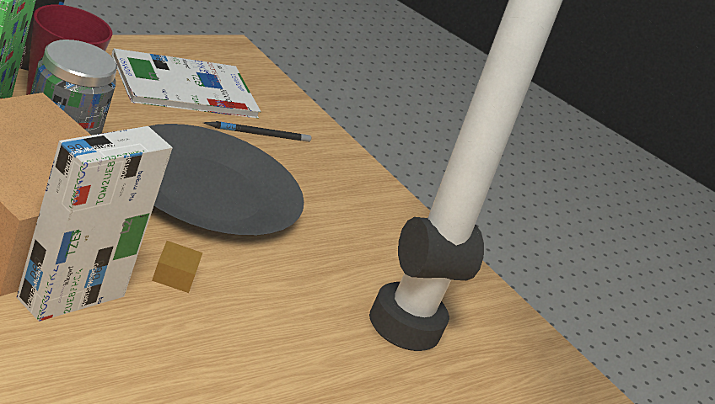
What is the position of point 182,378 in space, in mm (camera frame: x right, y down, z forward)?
(-159, 160, 1144)

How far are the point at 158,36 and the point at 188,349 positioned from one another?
0.656 metres

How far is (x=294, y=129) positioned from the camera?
1.628 metres

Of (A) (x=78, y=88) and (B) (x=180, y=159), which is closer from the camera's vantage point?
(A) (x=78, y=88)

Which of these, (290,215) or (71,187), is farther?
(290,215)

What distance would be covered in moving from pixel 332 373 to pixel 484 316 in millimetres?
251

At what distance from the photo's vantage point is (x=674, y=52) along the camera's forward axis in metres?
3.992

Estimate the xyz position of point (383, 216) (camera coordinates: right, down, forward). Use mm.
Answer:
(31, 18, 1519)

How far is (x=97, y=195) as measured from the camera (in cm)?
109.3

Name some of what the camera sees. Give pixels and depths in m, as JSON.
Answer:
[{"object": "plate", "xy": [225, 183], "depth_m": 1.448}, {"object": "pen", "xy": [260, 130], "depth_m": 1.576}]

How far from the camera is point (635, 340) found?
3.086 meters

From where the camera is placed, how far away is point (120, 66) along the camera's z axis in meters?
1.582

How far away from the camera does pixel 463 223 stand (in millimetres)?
1248

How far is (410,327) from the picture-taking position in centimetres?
128.6

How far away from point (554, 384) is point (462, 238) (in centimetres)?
21.0

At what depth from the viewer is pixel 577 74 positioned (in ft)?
13.742

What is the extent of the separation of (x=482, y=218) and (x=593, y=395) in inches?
78.35
